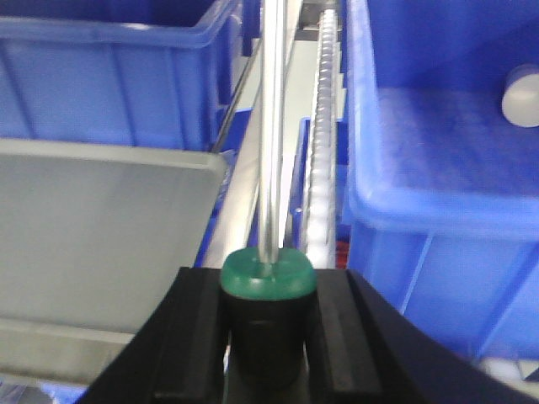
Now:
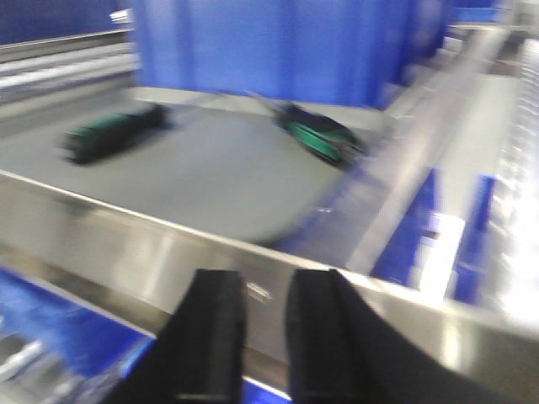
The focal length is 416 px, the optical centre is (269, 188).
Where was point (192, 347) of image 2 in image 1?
on the gripper
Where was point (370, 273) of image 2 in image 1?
hidden
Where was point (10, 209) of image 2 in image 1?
out of view
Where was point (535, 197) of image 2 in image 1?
[316, 231]
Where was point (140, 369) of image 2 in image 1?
on the gripper
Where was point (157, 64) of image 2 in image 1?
out of view
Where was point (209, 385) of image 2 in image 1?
on the gripper
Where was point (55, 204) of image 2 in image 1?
out of view
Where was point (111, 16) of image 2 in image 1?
out of view
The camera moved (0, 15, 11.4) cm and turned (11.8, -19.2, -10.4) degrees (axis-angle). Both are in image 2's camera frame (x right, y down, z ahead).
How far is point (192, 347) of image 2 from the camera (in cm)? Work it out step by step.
Match in image 1: it moves with the camera, so can't triangulate
Depth by eye ≈ 7.7 cm
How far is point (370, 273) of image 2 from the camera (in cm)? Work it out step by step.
Match in image 1: hidden, so can't triangulate
Depth by eye ≈ 19.6 cm
